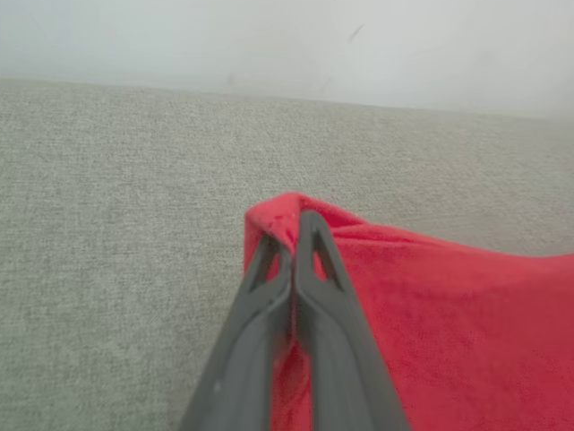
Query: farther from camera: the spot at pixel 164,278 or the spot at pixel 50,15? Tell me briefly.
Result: The spot at pixel 50,15 is more distant.
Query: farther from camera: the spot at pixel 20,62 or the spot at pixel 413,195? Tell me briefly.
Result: The spot at pixel 20,62 is more distant.
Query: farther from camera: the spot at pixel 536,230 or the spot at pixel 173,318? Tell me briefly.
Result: The spot at pixel 536,230 is more distant.
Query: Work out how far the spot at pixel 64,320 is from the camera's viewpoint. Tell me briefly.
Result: Around 5.5 inches.
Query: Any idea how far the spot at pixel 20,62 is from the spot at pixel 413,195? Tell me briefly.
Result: The distance is about 13.9 inches.
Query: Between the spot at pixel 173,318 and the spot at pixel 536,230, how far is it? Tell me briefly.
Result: About 8.7 inches, straight-line.
